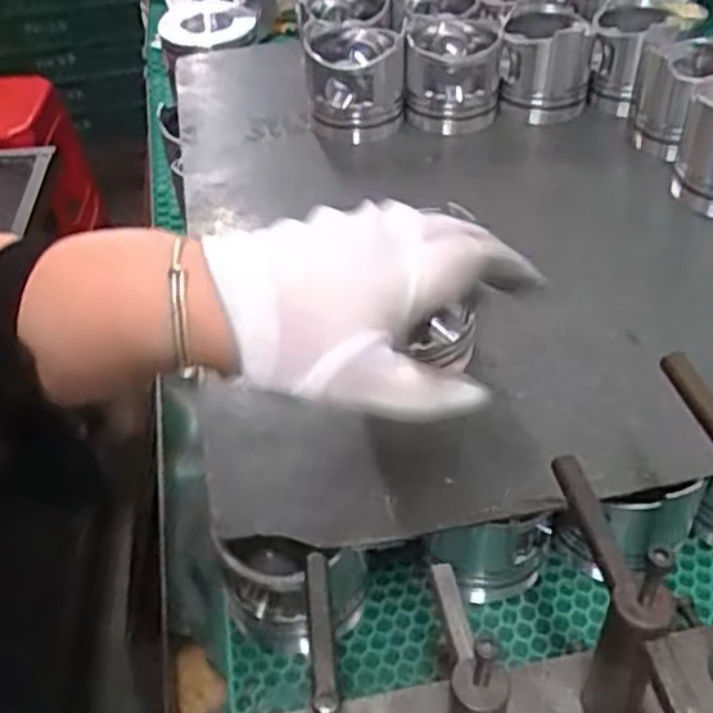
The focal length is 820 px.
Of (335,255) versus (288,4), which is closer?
(335,255)

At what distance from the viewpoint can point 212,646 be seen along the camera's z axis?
1.699ft

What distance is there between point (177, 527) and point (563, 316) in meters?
0.308

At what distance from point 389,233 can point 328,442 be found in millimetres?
175

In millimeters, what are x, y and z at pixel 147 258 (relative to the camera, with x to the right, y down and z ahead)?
(-87, -41, 342)

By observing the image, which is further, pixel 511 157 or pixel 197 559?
pixel 511 157

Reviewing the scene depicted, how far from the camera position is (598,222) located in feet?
2.458

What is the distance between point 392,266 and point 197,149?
1.920 ft

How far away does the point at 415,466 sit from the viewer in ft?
1.590

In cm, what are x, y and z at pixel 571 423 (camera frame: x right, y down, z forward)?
(13.5, 4.2, 51.2)

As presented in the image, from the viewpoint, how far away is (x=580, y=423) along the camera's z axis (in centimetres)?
51.4

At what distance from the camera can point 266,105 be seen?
0.843 meters

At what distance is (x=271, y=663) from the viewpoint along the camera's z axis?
0.505 meters

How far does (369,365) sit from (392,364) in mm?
10

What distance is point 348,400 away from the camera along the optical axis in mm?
340

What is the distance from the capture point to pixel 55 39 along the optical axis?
2379 mm

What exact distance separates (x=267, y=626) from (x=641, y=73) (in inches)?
23.03

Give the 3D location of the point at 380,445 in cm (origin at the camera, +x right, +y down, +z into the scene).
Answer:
(1.4, 5.2, 48.0)

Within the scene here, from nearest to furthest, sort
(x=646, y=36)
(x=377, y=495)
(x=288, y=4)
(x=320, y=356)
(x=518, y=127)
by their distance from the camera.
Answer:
(x=320, y=356), (x=377, y=495), (x=646, y=36), (x=518, y=127), (x=288, y=4)

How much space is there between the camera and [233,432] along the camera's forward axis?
50.5 centimetres

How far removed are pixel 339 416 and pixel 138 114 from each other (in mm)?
1927

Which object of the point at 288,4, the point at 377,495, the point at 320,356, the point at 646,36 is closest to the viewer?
the point at 320,356
